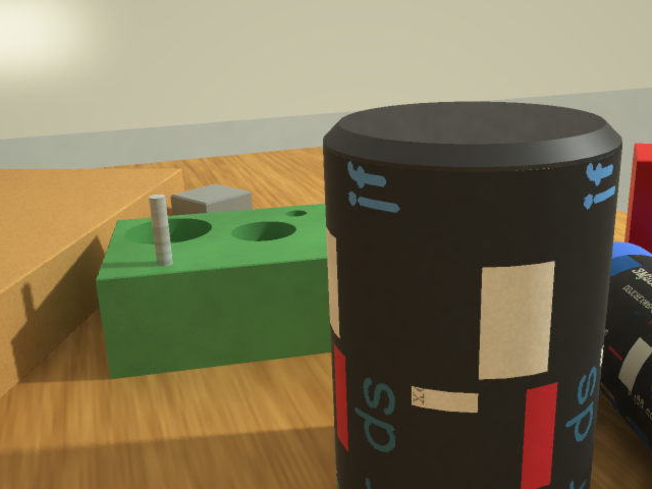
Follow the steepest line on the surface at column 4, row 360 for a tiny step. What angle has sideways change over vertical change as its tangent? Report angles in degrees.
0
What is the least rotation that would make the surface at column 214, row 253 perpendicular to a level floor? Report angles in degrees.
90
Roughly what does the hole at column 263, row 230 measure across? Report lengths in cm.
2.9
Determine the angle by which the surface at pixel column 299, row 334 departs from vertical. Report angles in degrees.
0
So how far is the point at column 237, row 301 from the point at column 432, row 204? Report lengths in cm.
15.0
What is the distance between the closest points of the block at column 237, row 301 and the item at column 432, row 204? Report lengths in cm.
5.8
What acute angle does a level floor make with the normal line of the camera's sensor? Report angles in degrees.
19
